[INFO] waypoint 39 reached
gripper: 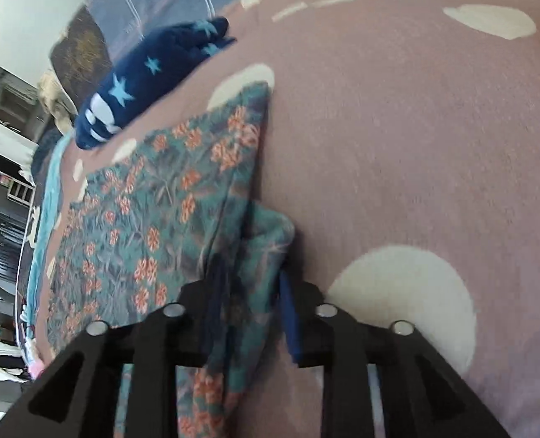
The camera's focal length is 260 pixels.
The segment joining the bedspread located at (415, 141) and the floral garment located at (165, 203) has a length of 0.168 meters.
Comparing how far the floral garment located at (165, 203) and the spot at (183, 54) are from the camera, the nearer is the floral garment located at (165, 203).
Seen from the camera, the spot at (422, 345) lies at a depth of 0.059 meters.
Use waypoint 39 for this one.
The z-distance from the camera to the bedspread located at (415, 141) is 0.086 meters.
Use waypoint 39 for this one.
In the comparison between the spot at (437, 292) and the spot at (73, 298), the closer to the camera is the spot at (437, 292).
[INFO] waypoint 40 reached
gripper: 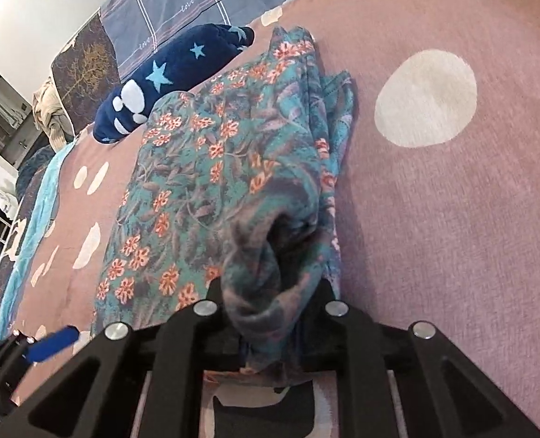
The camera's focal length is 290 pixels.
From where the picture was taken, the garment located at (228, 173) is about 0.181 meters away.
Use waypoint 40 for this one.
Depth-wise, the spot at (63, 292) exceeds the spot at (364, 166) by 0.160 meters.
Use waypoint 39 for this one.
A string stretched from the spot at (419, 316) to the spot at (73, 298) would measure 0.379 meters.
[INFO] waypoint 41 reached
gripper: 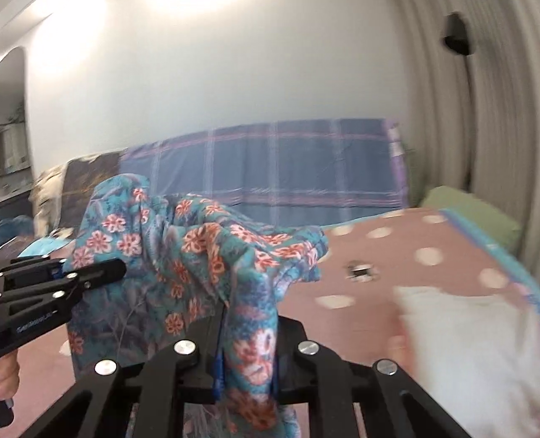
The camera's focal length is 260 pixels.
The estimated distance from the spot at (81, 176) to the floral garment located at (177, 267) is 1.562 meters.
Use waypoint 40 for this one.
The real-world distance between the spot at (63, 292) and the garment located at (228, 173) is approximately 0.306 meters.
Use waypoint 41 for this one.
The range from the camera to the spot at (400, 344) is 0.315 meters.
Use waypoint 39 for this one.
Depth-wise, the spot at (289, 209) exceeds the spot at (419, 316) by 0.045 meters.
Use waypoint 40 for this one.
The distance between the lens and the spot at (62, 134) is 1.199 meters.
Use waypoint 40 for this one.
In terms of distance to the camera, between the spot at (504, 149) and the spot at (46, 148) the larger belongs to the spot at (46, 148).
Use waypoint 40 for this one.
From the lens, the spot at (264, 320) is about 0.079 meters away.
